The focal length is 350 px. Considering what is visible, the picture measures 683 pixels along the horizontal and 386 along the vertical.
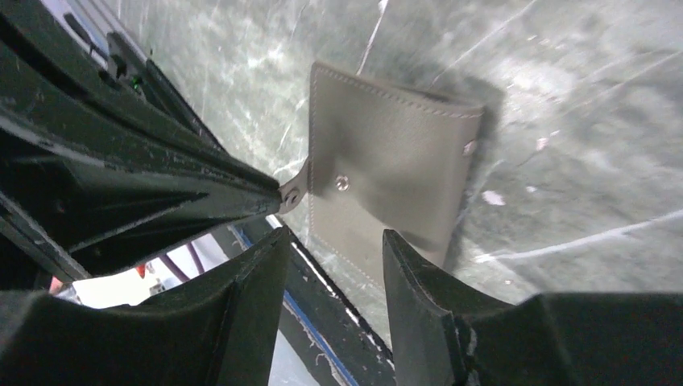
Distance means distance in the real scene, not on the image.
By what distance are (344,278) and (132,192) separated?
146 mm

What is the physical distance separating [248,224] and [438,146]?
0.741 feet

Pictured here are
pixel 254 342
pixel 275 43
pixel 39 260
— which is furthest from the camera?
pixel 275 43

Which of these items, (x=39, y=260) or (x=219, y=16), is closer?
(x=39, y=260)

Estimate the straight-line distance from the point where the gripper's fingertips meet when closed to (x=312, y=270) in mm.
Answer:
122

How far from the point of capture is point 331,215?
0.184 meters

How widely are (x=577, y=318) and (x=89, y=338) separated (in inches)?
1.99

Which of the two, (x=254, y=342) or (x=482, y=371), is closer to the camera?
(x=482, y=371)

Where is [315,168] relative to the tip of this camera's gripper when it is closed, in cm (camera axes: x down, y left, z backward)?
(-3.0, 1.0, -2.4)

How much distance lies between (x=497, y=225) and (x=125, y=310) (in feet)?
0.440

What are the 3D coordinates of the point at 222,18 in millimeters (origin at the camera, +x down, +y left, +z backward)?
(-117, 85, -235)

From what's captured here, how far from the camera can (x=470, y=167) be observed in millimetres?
143

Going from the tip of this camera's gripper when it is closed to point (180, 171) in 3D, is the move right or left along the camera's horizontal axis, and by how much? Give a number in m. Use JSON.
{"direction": "left", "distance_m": 0.053}

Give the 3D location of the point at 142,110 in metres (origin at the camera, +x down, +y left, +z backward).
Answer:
(-0.028, 0.072, -0.121)

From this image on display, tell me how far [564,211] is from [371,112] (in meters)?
0.080

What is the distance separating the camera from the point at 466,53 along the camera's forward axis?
12.9 centimetres

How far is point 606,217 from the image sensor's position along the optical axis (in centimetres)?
11.4

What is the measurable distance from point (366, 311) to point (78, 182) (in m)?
0.174

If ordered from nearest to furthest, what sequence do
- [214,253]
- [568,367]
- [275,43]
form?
[568,367], [275,43], [214,253]

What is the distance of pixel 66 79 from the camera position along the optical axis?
0.328 feet

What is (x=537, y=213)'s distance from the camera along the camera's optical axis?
0.130 metres

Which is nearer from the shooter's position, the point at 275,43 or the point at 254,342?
the point at 254,342

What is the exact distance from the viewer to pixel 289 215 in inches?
10.22

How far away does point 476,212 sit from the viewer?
0.148 metres

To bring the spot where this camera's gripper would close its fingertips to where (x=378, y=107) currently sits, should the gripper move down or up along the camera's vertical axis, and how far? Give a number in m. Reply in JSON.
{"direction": "up", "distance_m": 0.052}

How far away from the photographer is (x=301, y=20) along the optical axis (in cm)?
18.3

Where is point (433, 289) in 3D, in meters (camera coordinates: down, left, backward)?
(0.023, -0.020, -0.081)
